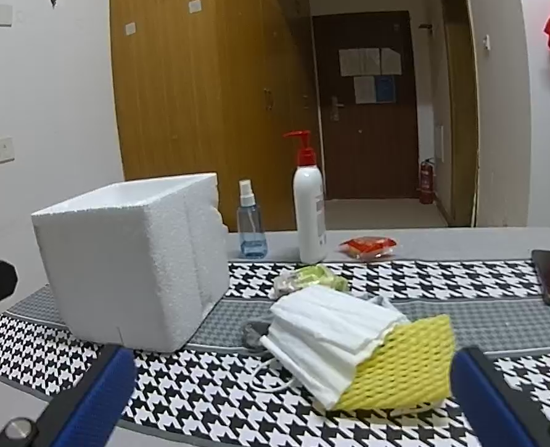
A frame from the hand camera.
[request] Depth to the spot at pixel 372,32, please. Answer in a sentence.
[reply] The range from the camera to the spot at pixel 372,32 is 11.7 ft.
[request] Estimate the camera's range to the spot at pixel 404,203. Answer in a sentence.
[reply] From the viewpoint of this photo, the spot at pixel 404,203 is 12.5 ft away.
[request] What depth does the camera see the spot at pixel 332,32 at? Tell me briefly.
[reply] The spot at pixel 332,32 sits 12.1 ft from the camera.
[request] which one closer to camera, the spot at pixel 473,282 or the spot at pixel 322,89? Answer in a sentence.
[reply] Of the spot at pixel 473,282 and the spot at pixel 322,89, nearest the camera position is the spot at pixel 473,282.
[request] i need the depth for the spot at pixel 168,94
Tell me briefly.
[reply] The depth of the spot at pixel 168,94 is 5.4 ft.
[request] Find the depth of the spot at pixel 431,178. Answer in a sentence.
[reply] In camera coordinates, the spot at pixel 431,178 has a depth of 12.0 ft.
